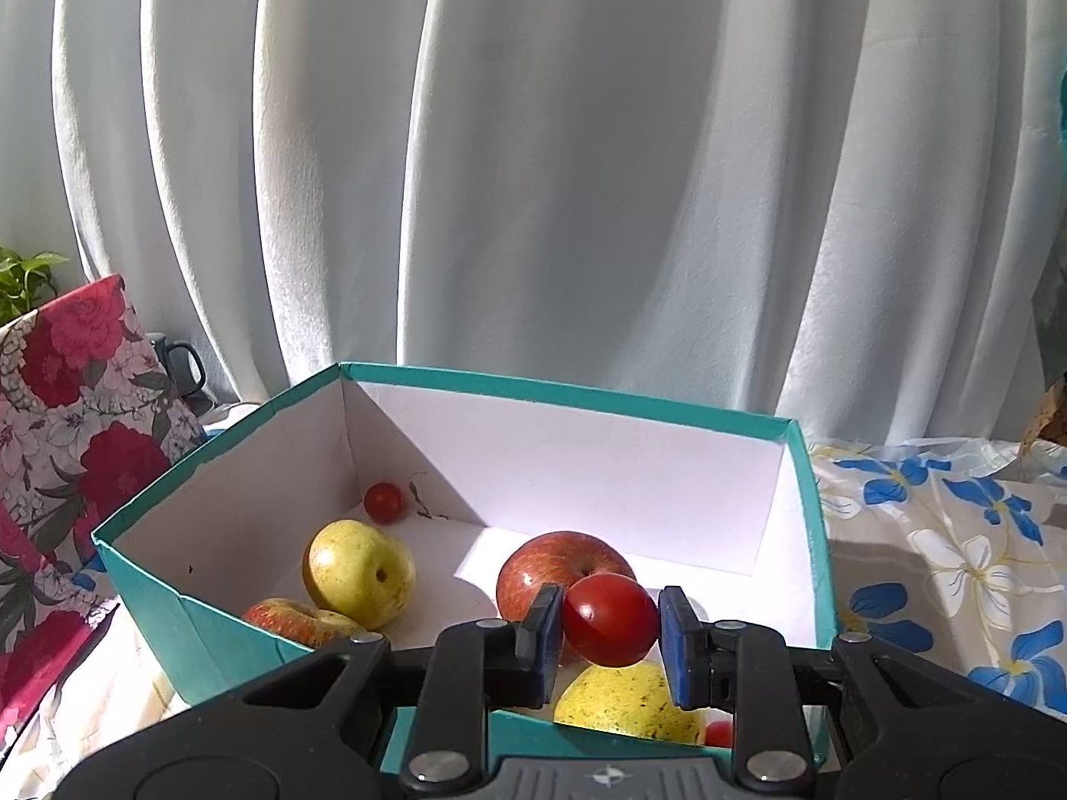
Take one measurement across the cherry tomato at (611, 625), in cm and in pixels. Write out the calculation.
Physical size ~ 2.1 cm
Edge pixels: (611, 573), (611, 667)
Apparent size = 667 - 573 = 94 px
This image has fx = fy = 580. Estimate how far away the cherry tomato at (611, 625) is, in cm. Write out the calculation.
Distance from the camera = focal length * physical size / apparent size = 580 * 2.1 / 94 = 13.0 cm
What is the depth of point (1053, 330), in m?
0.301
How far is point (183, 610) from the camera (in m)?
0.157
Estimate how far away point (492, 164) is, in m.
0.392
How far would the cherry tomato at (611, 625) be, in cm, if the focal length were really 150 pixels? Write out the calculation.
Distance from the camera = focal length * physical size / apparent size = 150 * 2.1 / 94 = 3.4 cm
